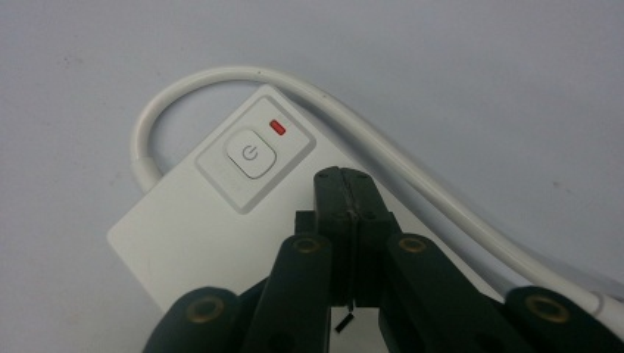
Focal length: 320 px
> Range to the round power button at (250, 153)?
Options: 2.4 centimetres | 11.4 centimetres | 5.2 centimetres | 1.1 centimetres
11.4 centimetres
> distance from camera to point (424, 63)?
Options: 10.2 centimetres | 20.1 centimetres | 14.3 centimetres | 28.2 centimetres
14.3 centimetres
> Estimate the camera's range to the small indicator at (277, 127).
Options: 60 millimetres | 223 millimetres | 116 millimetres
116 millimetres
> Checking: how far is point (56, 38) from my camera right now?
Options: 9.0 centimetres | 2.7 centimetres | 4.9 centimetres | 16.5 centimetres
16.5 centimetres
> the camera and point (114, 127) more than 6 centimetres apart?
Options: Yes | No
Yes
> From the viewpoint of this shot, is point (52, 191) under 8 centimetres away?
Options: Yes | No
No
